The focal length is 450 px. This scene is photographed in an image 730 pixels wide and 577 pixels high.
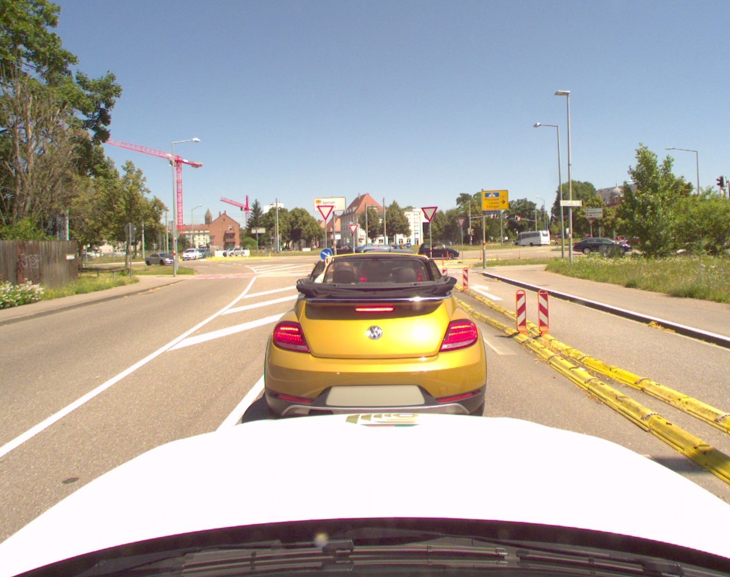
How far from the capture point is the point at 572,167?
66.0 feet

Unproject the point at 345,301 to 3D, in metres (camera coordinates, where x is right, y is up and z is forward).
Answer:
(-0.14, -0.09, 3.50)

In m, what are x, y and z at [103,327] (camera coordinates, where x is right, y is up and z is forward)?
(-5.50, -0.77, 9.88)

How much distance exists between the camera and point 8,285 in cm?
1391

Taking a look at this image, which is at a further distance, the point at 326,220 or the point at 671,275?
the point at 326,220

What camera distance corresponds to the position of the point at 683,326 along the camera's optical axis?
752 cm

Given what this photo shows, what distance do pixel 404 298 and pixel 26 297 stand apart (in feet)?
49.6

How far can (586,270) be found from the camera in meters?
16.4

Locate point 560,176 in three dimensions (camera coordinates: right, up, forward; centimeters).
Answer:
(1398, 790, 3141)

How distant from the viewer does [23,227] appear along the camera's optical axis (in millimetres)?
16561

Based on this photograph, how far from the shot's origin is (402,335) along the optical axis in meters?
3.42

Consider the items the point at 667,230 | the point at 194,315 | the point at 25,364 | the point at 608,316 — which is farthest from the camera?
the point at 667,230

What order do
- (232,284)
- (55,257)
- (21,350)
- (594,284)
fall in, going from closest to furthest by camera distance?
(21,350) → (594,284) → (55,257) → (232,284)

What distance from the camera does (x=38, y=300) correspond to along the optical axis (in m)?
15.2

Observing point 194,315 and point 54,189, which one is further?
point 54,189

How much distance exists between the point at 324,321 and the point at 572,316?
7.34 meters

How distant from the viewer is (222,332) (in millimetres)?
8448

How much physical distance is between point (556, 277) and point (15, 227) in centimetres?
2020

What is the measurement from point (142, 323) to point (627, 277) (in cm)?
1307

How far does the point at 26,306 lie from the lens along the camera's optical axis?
14.1m

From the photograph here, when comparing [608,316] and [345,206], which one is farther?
[345,206]

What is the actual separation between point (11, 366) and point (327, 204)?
64.5 feet

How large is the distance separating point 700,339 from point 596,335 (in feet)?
4.76
